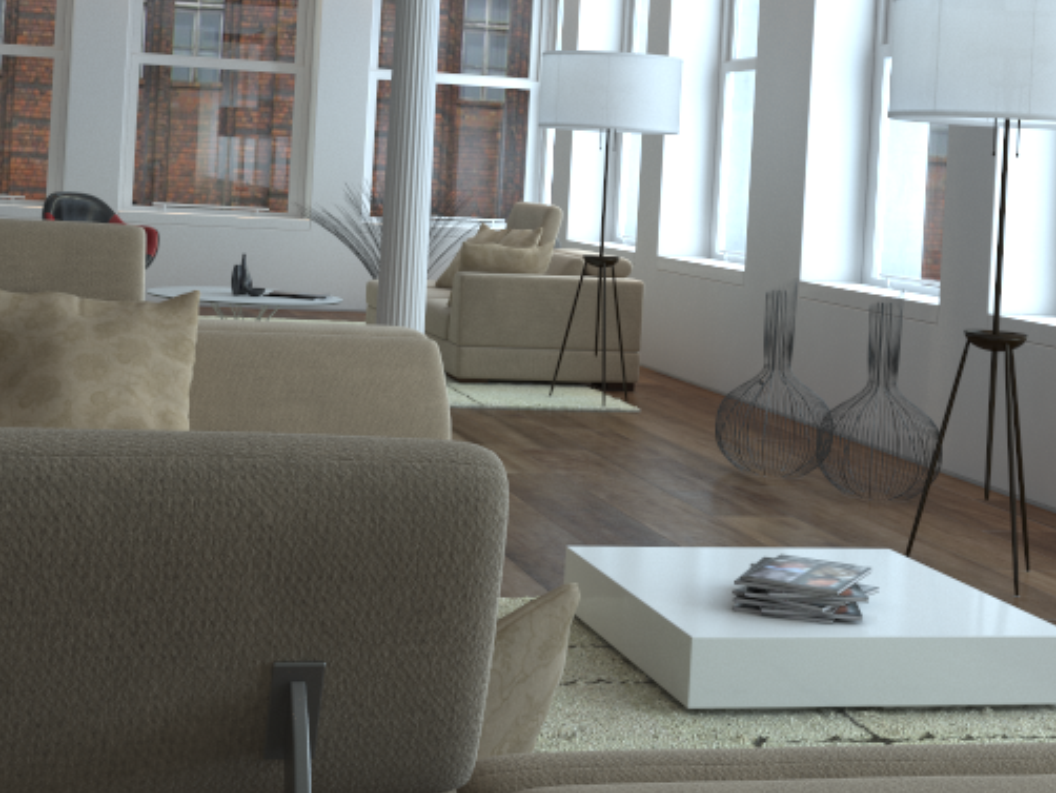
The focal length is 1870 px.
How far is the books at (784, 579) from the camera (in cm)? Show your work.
Endpoints: (736, 579), (847, 587)
True span ≈ 25.4 cm
Apparent span = √((847 − 736)² + (587 − 579)²) = 111 px
Depth = focal length × true span ÷ apparent span = 1870 × 25.4 ÷ 111 = 427.9 cm
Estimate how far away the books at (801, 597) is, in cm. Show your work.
Endpoints: (733, 592), (850, 601)
True span ≈ 26.8 cm
Apparent span = √((850 − 733)² + (601 − 592)²) = 117 px
Depth = focal length × true span ÷ apparent span = 1870 × 26.8 ÷ 117 = 428.3 cm
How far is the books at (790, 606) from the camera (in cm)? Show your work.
Endpoints: (732, 600), (848, 613)
True span ≈ 26.5 cm
Apparent span = √((848 − 732)² + (613 − 600)²) = 117 px
Depth = focal length × true span ÷ apparent span = 1870 × 26.5 ÷ 117 = 423.5 cm
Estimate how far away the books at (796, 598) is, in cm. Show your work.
Endpoints: (732, 592), (877, 592)
True span ≈ 32.8 cm
Apparent span = 877 − 732 = 145 px
Depth = focal length × true span ÷ apparent span = 1870 × 32.8 ÷ 145 = 423.0 cm
